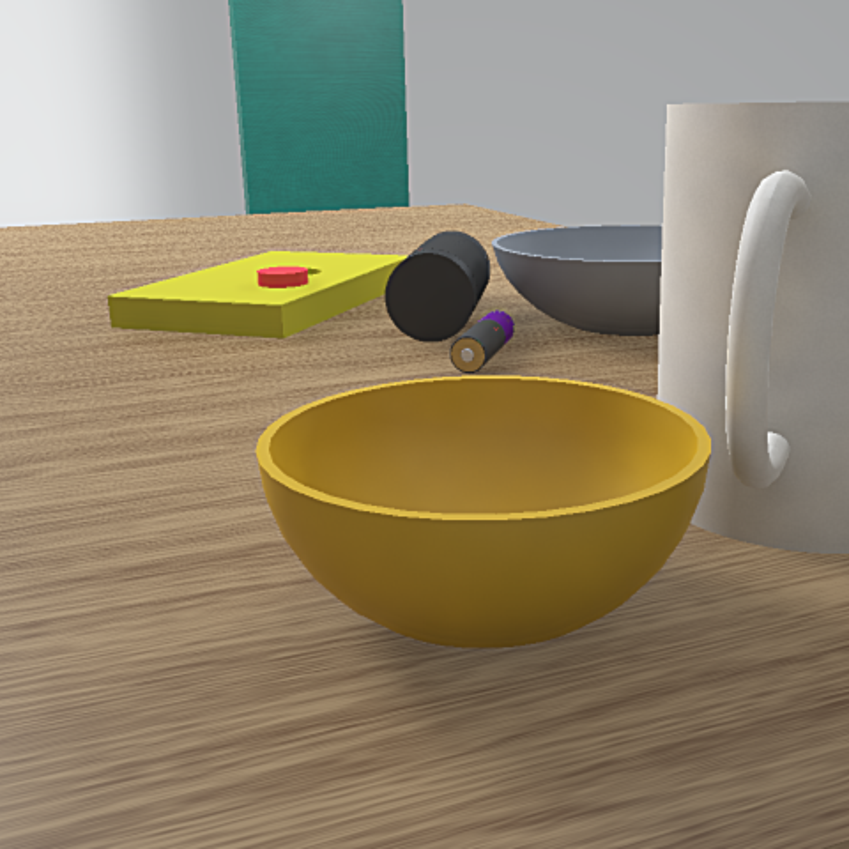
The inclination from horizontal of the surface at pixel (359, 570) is 73 deg.
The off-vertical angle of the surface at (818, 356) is 1 deg.
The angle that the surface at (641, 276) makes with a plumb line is 20 deg.
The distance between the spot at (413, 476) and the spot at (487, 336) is 207 mm.
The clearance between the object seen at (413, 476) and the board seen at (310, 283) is 281 mm.
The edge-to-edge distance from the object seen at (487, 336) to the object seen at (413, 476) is 179 mm.
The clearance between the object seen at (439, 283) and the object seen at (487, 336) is 7 mm.
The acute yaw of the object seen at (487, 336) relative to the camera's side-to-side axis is 73 deg.
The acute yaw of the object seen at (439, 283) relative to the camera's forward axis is 9 deg.
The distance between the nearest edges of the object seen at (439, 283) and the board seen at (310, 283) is 39 mm.
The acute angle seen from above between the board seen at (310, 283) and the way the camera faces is 21 deg.
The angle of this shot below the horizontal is 18 deg.
